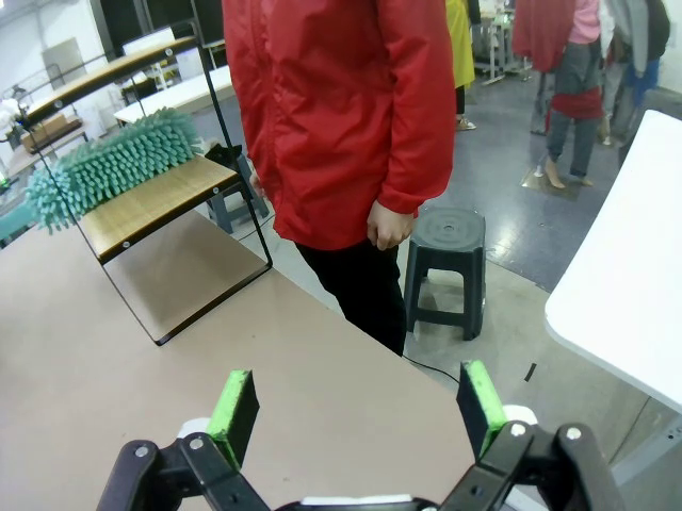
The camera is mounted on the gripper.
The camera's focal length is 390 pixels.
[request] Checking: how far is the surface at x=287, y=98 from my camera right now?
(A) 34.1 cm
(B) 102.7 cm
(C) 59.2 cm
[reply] C
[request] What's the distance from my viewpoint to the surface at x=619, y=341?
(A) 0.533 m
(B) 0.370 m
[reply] B
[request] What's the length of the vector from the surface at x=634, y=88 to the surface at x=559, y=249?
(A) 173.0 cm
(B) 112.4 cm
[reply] A
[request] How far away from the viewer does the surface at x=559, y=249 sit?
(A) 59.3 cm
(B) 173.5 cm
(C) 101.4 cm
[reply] B
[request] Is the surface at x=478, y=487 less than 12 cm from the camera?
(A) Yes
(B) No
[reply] A
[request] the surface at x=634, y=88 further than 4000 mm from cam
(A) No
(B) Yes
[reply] A
